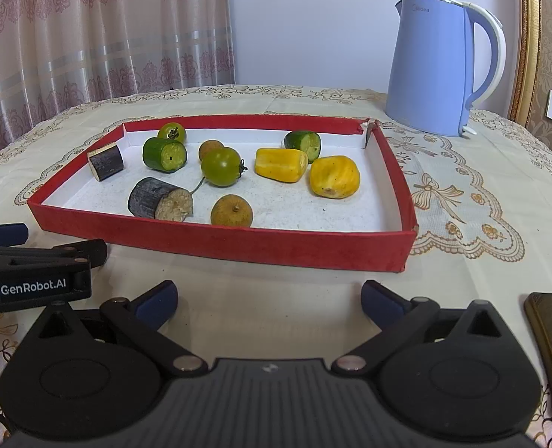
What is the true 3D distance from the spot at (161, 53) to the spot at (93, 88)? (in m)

Roughly 0.317m

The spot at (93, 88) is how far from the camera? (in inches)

Roughly 30.7in

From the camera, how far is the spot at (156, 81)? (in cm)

Roughly 95.7cm

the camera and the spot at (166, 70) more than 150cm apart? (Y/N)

N

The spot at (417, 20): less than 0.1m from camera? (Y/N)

N

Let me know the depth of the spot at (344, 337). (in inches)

Roughly 5.3in

